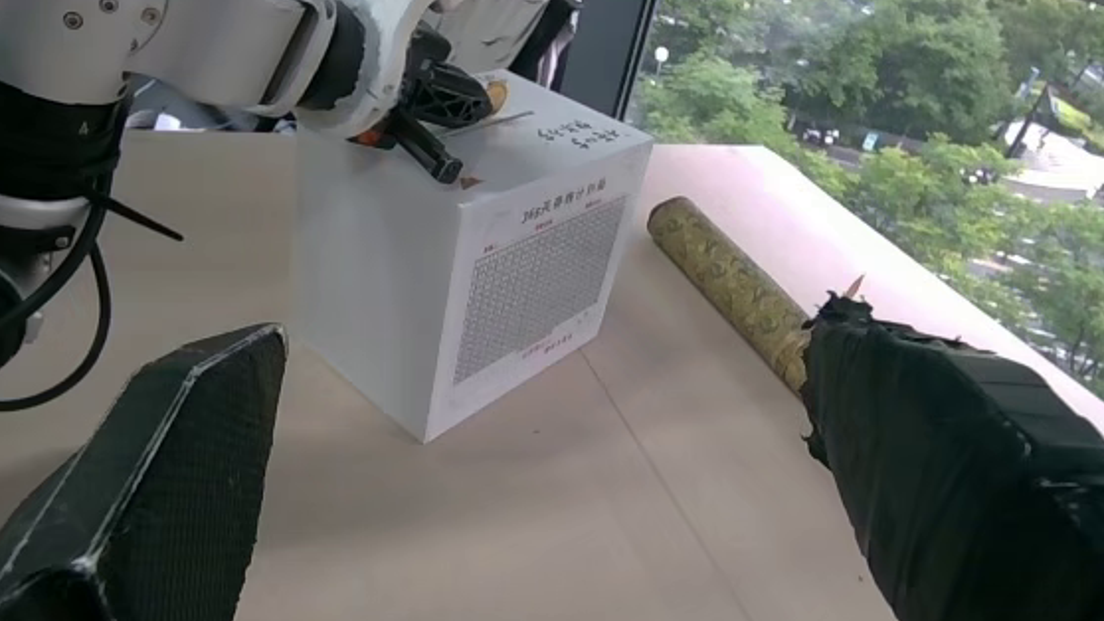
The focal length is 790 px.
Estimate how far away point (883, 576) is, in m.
0.08
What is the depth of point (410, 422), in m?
0.41
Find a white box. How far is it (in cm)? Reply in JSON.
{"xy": [436, 295], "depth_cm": 36.5}
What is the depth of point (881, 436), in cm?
8.3
